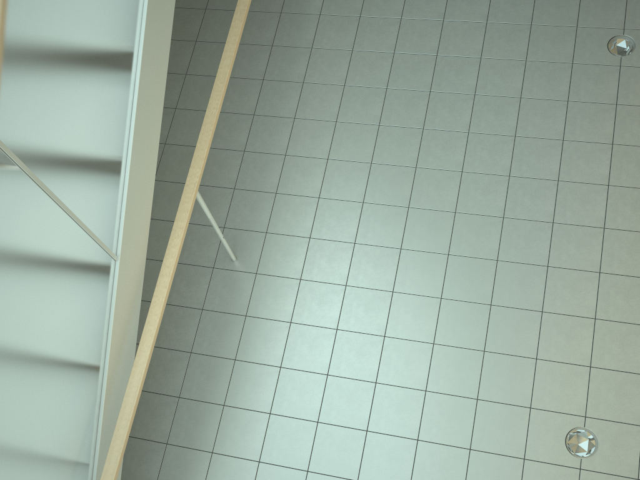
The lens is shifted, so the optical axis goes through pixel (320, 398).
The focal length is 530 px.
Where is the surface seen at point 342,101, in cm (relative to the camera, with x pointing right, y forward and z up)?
(17, 400, 224)

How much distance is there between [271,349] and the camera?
3599 millimetres

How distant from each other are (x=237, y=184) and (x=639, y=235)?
9.13ft

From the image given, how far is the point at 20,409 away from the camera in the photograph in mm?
2121

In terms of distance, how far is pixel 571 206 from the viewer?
3569 mm

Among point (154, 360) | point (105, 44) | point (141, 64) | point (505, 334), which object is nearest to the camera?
point (105, 44)

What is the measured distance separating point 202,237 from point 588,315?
269 centimetres

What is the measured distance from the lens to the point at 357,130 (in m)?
3.92

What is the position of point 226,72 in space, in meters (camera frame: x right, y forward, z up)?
(-0.55, 3.12, 1.92)

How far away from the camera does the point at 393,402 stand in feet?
11.2

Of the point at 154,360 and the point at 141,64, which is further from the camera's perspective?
the point at 154,360

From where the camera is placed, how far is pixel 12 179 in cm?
189

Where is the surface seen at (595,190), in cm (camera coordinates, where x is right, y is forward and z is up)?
(185, 357, 140)

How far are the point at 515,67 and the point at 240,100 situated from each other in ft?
6.77

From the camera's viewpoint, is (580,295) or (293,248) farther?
(293,248)

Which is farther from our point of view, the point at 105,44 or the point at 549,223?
the point at 549,223

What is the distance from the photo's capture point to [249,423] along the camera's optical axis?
11.5ft

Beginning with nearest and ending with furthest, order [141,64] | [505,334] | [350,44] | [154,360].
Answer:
[141,64] < [505,334] < [154,360] < [350,44]

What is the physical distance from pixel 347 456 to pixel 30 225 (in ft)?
6.96

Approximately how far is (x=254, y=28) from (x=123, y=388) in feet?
10.8

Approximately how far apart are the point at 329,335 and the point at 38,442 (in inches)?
75.5

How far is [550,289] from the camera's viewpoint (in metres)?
3.45

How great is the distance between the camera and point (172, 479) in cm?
347
